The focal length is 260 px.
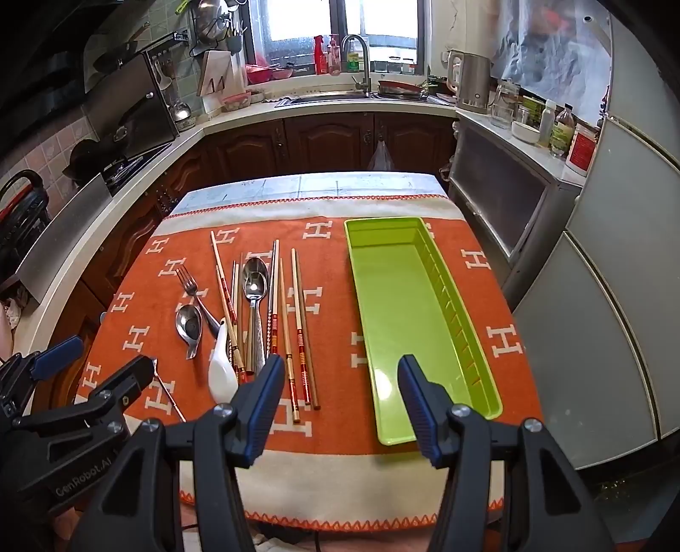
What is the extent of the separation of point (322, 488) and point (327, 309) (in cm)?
21.1

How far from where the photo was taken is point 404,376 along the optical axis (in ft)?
0.343

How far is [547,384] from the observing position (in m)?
0.513

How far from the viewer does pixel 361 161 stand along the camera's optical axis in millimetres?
1026

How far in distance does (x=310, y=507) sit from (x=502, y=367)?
0.262 metres

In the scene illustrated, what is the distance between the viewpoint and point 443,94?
1.012 metres

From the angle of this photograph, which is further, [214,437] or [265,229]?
[265,229]

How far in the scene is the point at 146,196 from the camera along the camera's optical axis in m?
0.553

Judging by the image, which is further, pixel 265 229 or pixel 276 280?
pixel 265 229

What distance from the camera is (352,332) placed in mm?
308

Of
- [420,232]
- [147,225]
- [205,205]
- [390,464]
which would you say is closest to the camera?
[390,464]

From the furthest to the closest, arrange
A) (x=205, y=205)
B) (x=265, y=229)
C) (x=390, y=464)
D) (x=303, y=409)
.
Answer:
1. (x=205, y=205)
2. (x=265, y=229)
3. (x=303, y=409)
4. (x=390, y=464)

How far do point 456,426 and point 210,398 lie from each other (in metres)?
0.274

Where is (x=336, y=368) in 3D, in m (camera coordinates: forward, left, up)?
(0.279, 0.006, -0.084)

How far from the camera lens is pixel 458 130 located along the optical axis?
0.877 meters

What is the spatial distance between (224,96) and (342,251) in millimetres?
1305

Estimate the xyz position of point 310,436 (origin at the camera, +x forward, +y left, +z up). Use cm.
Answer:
(23.0, 3.1, -14.3)

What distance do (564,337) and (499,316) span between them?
38.7 cm

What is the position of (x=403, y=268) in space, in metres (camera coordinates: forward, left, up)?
(0.370, -0.089, 0.034)

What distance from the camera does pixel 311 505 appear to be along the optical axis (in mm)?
182

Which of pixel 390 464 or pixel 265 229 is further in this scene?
pixel 265 229

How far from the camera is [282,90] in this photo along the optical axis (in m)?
1.118

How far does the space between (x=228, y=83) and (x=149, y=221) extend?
971 mm
